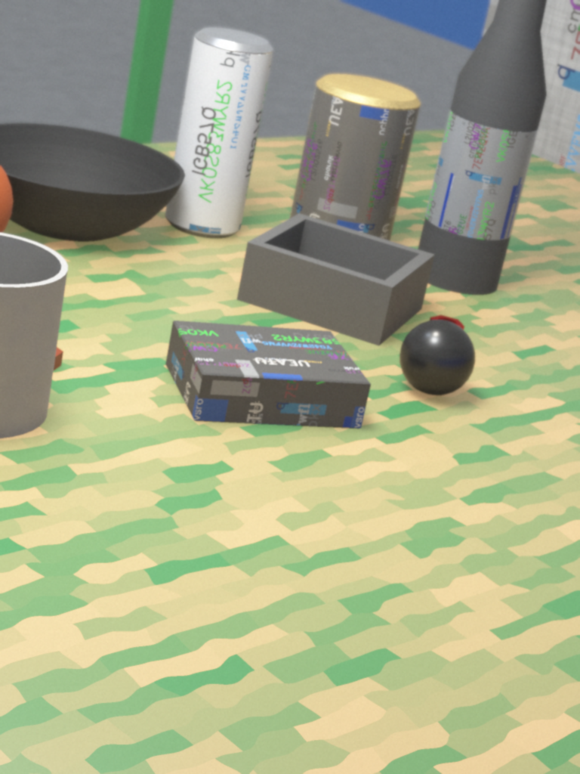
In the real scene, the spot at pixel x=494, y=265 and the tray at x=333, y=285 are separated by 16.7 centimetres, point to point.
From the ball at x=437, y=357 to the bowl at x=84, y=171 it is 34.2 centimetres.
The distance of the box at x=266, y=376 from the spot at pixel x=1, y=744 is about 30.9 centimetres.
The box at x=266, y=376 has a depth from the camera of 80.5 centimetres.
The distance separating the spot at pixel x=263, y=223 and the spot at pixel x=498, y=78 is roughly 20.8 centimetres.
